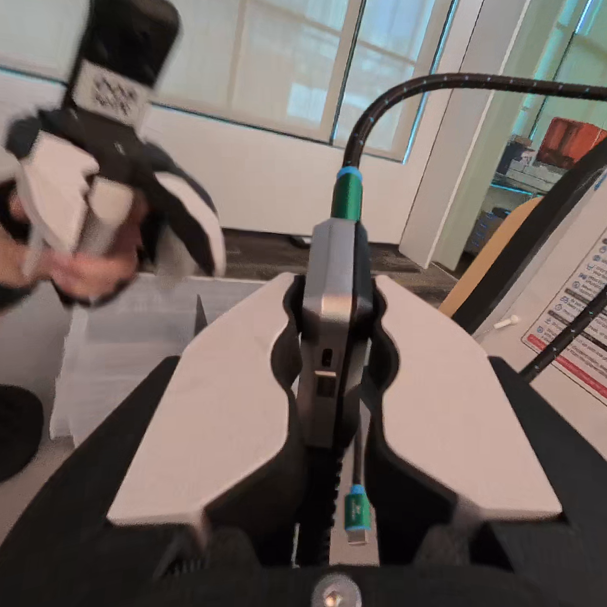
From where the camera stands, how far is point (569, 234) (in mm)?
406

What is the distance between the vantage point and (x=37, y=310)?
0.63 meters

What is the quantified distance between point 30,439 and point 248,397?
0.44 meters

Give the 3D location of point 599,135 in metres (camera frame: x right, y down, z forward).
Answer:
(2.545, -1.432, 3.380)

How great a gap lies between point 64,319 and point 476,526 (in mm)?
669

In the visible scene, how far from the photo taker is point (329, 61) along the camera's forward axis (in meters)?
2.92

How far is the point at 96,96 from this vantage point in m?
0.28

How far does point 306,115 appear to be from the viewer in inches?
119.71

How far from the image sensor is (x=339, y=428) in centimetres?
12.4

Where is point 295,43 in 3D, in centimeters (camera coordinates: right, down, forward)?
(-3.0, -168.9, 278.4)

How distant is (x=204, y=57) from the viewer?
2.64 metres

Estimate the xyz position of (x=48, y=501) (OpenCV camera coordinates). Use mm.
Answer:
(-39, 30, 69)

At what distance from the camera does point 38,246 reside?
0.21 meters

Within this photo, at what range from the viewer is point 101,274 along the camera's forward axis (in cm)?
28.5
